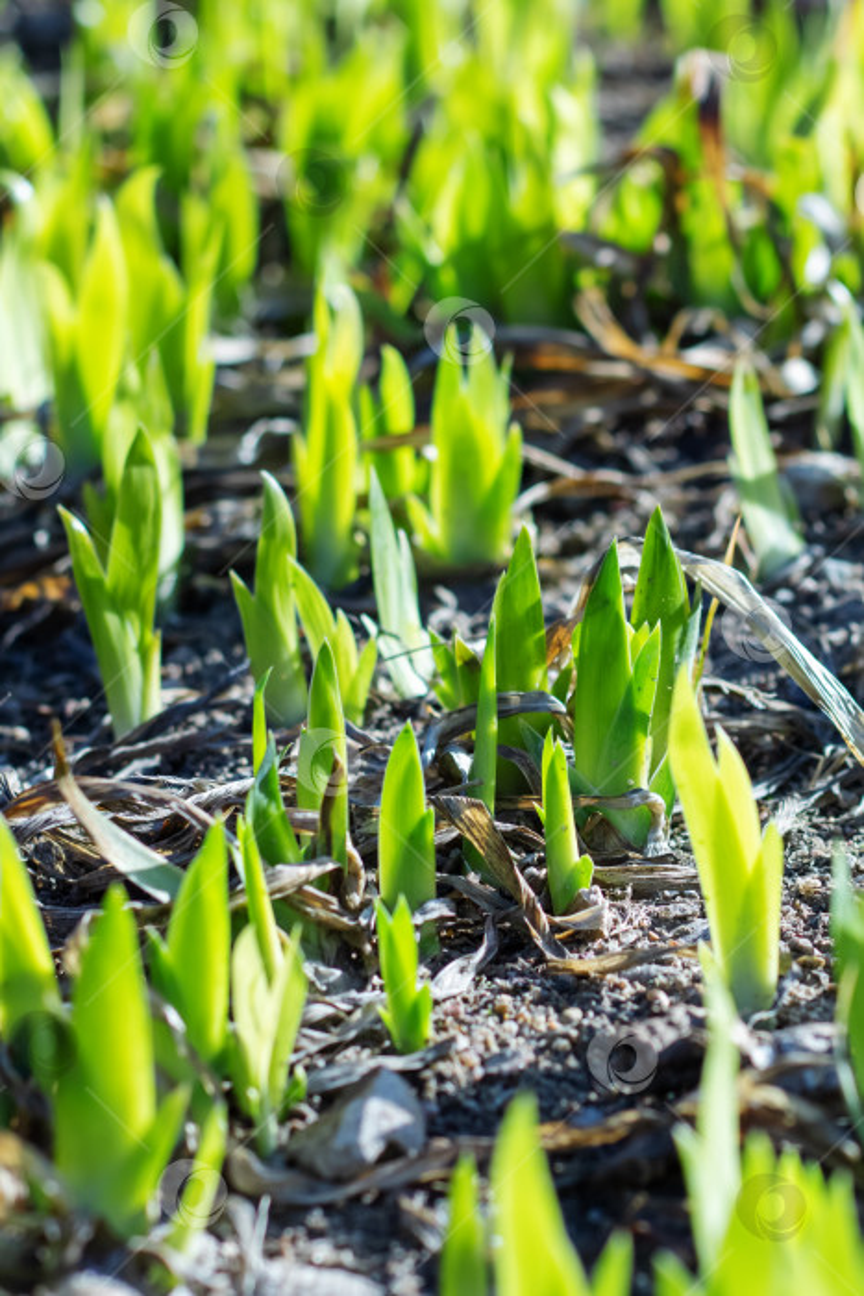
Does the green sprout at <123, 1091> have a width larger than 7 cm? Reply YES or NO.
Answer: NO
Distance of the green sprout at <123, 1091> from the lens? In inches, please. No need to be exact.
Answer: It's about 23 in away.
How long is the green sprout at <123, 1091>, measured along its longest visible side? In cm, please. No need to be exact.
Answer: About 10 cm.
